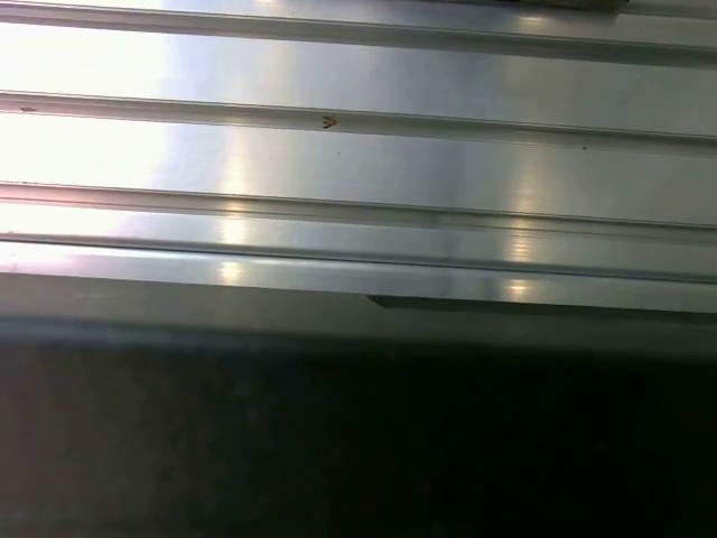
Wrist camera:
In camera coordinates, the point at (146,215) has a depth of 7.7 inches.
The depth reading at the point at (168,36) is 7.6 inches.
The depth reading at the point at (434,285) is 7.8 inches.
